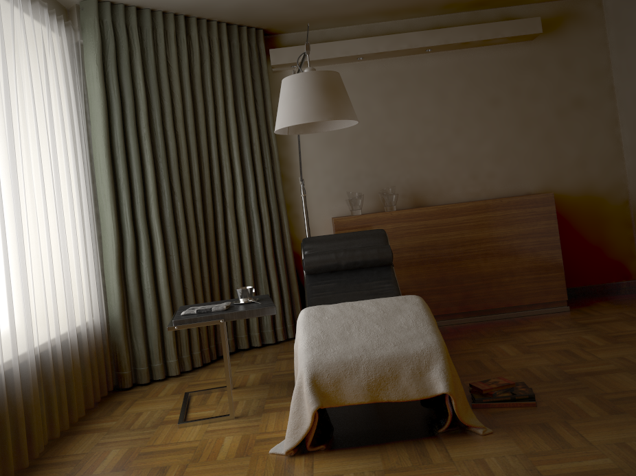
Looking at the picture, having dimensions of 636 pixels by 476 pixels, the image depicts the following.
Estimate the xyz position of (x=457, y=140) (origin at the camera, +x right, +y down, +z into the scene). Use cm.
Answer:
(115, -81, 500)

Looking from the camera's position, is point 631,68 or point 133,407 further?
point 631,68

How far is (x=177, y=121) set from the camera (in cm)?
415

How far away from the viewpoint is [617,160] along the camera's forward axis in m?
5.02

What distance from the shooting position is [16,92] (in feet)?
9.35

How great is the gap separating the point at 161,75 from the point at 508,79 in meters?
2.82

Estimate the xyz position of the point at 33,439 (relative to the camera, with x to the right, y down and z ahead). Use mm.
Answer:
(-1250, 883, 2736)

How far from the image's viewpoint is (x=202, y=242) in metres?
4.27

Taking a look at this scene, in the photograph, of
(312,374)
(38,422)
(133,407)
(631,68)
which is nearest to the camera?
(312,374)

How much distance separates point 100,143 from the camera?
3.75 meters

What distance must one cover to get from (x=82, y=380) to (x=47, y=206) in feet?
3.23

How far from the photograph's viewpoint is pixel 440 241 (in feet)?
15.1

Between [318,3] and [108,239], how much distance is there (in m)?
2.22

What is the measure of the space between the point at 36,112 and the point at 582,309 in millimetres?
3954

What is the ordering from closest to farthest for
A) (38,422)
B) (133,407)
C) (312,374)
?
1. (312,374)
2. (38,422)
3. (133,407)

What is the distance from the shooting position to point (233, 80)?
456 cm

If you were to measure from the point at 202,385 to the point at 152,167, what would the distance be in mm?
1429

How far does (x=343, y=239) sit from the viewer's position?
4039 millimetres

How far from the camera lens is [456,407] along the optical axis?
2.48 meters

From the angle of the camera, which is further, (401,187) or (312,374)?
(401,187)

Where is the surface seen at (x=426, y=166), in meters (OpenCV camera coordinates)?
(0.90, -0.60, 5.01)

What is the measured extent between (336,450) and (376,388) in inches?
12.1
